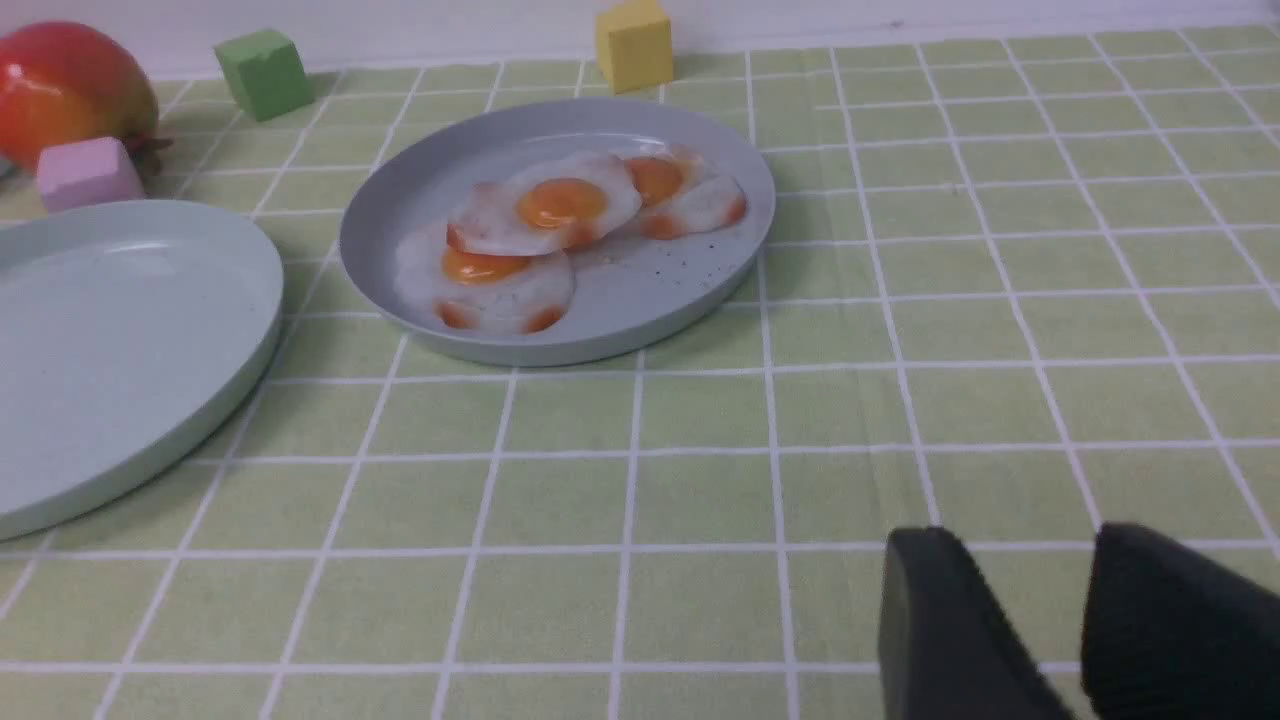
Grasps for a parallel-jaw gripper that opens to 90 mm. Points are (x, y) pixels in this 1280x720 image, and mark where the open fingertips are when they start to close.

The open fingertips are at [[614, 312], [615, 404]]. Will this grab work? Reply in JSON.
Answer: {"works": true}

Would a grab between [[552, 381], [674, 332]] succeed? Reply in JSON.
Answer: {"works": false, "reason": "finger_hits_object"}

